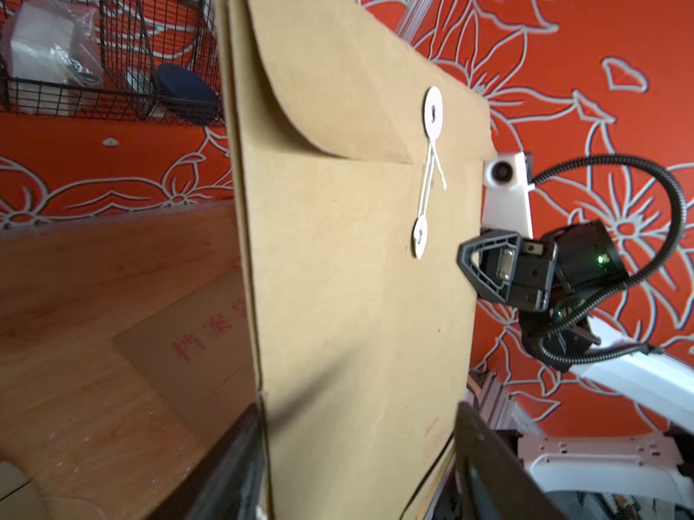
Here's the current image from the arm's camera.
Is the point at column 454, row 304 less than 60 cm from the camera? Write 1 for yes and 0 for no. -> 1
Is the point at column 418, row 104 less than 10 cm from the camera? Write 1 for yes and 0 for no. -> 0
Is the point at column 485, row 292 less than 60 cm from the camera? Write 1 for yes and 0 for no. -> 1
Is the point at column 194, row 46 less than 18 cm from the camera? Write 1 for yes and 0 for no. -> 0
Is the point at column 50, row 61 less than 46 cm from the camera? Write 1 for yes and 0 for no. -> 1
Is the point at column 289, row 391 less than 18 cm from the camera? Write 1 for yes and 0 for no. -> 1
